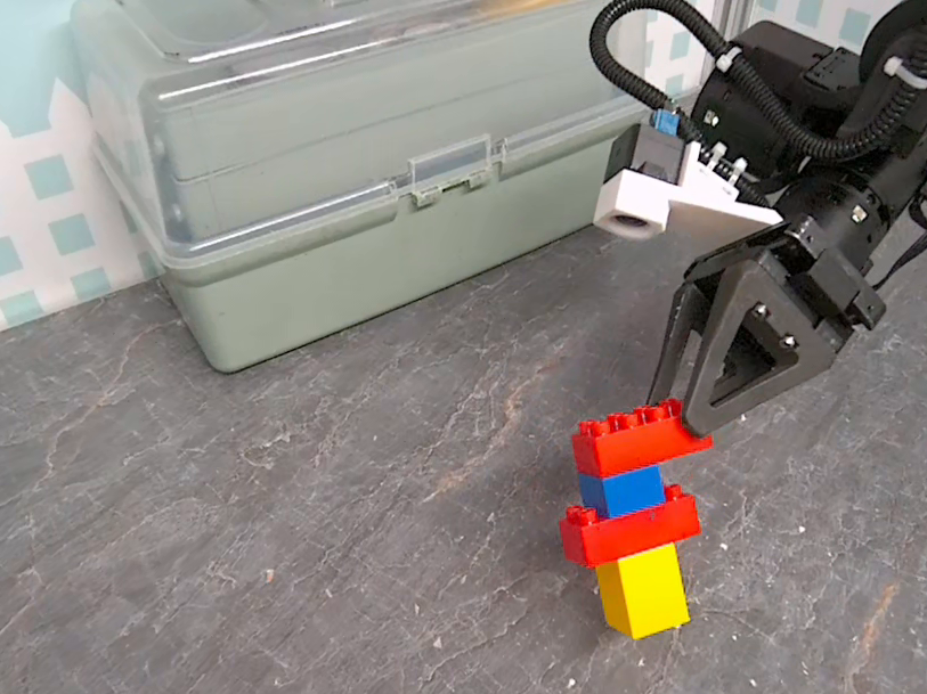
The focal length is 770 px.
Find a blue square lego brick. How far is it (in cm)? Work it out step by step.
Position in the image: (621, 495)
Opposite edges: (582, 497), (663, 487)
Size in pixels = √((663 - 582)² + (497 - 487)²) = 82 px
Real size ≈ 4.0 cm
Depth = focal length · real size / size in pixels = 770 · 4.0 / 82 = 37.6 cm
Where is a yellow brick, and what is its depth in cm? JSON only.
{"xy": [644, 595], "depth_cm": 38.9}
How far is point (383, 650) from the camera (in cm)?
42.7
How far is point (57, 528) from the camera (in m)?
0.496
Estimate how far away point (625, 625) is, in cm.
39.6
